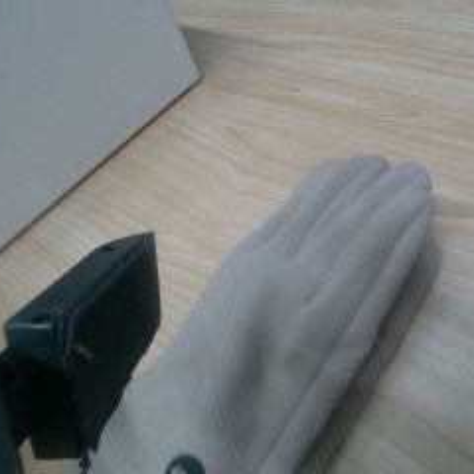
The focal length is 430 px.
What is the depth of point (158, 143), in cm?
33.3
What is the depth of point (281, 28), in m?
0.401
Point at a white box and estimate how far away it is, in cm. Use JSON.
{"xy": [20, 83], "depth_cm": 26.8}
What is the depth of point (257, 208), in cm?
26.6
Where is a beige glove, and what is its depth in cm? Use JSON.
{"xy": [232, 399], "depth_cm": 16.4}
